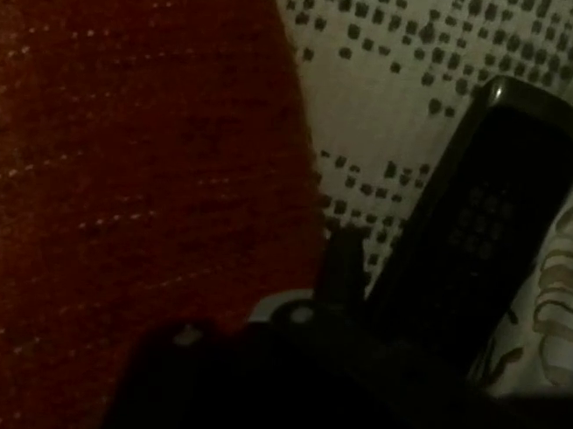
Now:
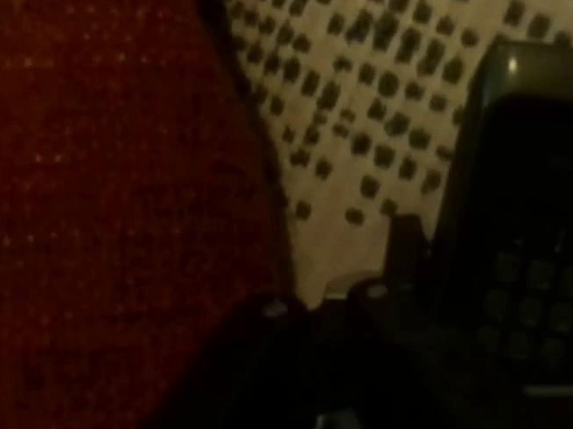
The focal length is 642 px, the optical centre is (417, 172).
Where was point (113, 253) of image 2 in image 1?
[215, 64]
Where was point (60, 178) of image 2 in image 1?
[174, 17]
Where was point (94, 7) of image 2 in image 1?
out of view
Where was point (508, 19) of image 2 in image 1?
out of view
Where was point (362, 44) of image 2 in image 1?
out of view
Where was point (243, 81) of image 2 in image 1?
out of view
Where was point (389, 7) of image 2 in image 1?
out of view
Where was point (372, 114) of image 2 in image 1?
out of view
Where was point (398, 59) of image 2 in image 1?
out of view
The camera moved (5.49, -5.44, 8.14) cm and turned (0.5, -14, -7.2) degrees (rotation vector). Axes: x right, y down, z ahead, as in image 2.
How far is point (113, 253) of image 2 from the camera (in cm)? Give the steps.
Same point in image 1: (215, 64)
Lens distortion: small
Corrected for the turn = (215, 64) rotated by (-0.5, 14, 7.2) degrees = (392, 60)
Shift in x = 392 - 113 = 279 px
Pixels from centre = 392 - 417 = -25 px
Depth = (focal length · move right - pixels from centre · move ahead) / shift = (642 · 5.49 - (-25) · 8.14) / 279 = (3524.58 - (-203.5)) / 279 = 3728.08 / 279 = 13.4 cm
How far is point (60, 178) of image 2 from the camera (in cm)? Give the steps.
Same point in image 1: (174, 17)
Lens distortion: small
Corrected for the turn = (174, 17) rotated by (-0.5, 14, 7.2) degrees = (360, 13)
Shift in x = 360 - 60 = 300 px
Pixels from centre = 360 - 417 = -57 px
Depth = (focal length · move right - pixels from centre · move ahead) / shift = (642 · 5.49 - (-57) · 8.14) / 300 = (3524.58 - (-463.98)) / 300 = 3988.56 / 300 = 13.3 cm
